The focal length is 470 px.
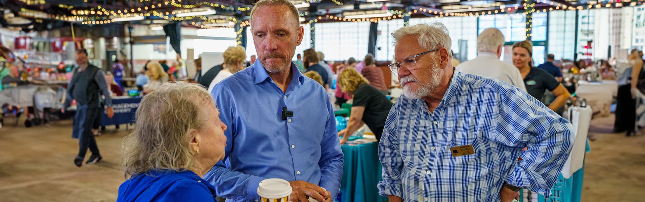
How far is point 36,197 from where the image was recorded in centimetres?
468

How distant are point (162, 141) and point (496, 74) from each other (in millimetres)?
2736

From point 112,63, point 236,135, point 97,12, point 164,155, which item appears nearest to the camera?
point 164,155

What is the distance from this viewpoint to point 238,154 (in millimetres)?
1545

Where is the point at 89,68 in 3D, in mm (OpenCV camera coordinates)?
(-3023, -421, 6090)

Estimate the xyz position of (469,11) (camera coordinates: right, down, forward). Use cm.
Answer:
(567, -345, 1816)

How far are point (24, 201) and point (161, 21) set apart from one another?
1637 centimetres

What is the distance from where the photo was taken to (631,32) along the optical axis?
51.7 ft

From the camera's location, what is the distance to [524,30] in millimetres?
16938

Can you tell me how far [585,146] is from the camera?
390 centimetres

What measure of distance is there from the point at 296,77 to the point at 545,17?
1822 centimetres

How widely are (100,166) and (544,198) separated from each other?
17.1 ft

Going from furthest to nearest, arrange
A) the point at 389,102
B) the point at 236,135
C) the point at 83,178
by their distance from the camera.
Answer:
the point at 83,178 > the point at 389,102 > the point at 236,135

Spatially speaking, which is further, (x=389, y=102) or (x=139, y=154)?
(x=389, y=102)

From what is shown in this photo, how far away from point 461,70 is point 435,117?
1945mm

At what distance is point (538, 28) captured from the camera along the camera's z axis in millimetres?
17766

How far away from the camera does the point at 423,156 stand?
169 cm

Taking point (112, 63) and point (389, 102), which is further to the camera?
point (112, 63)

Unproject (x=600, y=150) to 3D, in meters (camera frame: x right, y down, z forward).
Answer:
(4.27, 0.75, 7.20)

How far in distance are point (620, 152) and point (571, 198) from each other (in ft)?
13.8

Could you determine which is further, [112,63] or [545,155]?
[112,63]

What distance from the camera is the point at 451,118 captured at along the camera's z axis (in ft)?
5.43

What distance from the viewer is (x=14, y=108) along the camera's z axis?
35.5 feet
